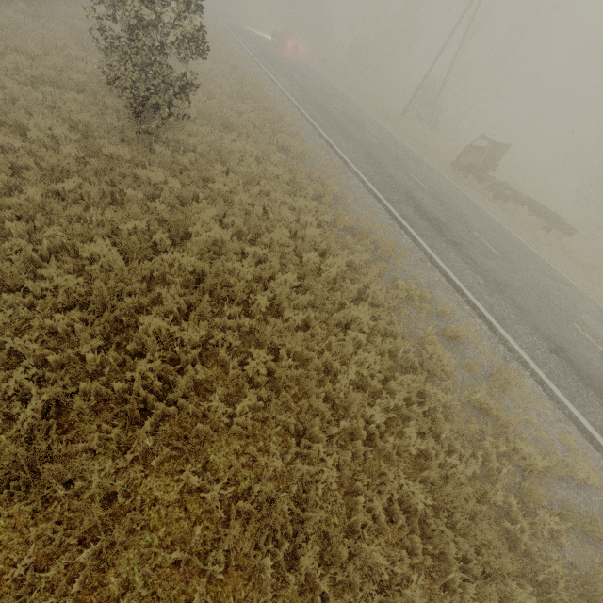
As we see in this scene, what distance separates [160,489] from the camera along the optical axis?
13.7 ft

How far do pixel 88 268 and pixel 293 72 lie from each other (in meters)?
25.9

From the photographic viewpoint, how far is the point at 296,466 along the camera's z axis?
473cm

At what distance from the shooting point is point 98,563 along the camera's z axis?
11.6ft

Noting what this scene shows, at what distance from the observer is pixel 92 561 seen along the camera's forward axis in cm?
351

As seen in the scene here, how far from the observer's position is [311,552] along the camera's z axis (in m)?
3.86

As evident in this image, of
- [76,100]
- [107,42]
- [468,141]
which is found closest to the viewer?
[107,42]

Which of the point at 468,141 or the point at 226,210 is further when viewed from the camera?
the point at 468,141

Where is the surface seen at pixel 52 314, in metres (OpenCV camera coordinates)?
(-4.42, 0.23, 5.34)

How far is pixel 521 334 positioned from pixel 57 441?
1092cm

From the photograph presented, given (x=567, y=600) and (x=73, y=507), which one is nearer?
(x=73, y=507)

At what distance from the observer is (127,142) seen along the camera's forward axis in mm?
9711

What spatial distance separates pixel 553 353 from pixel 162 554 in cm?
1042

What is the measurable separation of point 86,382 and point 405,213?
11868mm

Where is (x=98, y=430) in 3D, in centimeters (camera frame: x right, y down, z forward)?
(-286, 181, 424)

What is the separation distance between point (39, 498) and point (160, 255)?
4.47 m

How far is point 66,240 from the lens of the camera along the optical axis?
6273mm

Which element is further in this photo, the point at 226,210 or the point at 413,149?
the point at 413,149

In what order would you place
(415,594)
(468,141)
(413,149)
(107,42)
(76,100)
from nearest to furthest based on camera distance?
1. (415,594)
2. (107,42)
3. (76,100)
4. (413,149)
5. (468,141)

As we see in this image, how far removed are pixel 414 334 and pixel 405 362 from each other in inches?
37.1
